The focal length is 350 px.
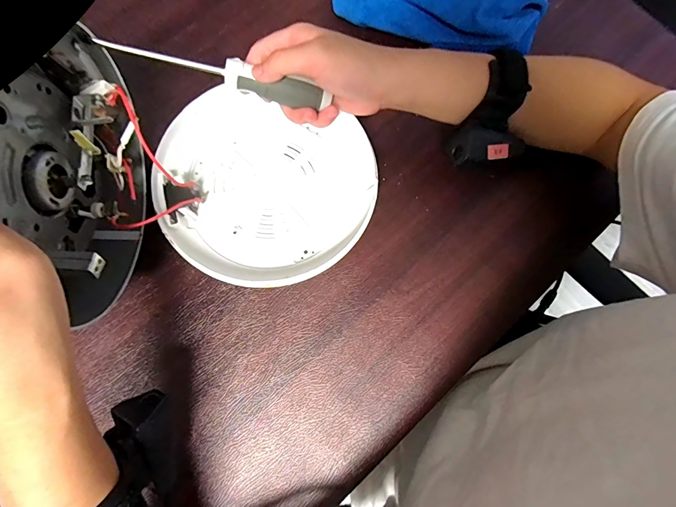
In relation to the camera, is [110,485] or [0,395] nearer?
[0,395]

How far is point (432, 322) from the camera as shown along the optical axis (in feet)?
1.101

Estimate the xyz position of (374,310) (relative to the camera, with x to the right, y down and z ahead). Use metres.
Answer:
(0.035, 0.055, 0.338)

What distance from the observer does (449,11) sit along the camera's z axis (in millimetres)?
368

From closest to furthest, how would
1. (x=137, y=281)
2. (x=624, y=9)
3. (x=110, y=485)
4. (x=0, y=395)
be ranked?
(x=0, y=395), (x=110, y=485), (x=137, y=281), (x=624, y=9)

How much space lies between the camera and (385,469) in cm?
44.1

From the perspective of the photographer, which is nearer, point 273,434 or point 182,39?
point 273,434

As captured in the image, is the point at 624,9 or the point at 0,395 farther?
the point at 624,9

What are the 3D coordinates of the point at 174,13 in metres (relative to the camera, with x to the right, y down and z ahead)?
(-0.189, -0.277, 0.408)

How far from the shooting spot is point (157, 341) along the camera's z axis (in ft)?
1.080

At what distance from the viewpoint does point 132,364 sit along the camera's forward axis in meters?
0.323

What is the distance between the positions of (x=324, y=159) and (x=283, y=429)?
0.834ft

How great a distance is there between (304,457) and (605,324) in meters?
0.264

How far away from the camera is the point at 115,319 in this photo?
1.088 ft

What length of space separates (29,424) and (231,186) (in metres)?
0.239

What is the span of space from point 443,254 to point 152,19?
0.418m

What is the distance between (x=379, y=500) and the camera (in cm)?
43.0

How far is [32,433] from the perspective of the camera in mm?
166

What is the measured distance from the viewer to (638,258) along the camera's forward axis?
319mm

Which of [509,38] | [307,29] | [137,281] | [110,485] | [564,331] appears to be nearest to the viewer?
[110,485]

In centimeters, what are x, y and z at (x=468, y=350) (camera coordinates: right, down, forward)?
(12.4, 9.2, 33.7)

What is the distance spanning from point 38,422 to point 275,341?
183mm

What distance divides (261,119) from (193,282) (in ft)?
0.576
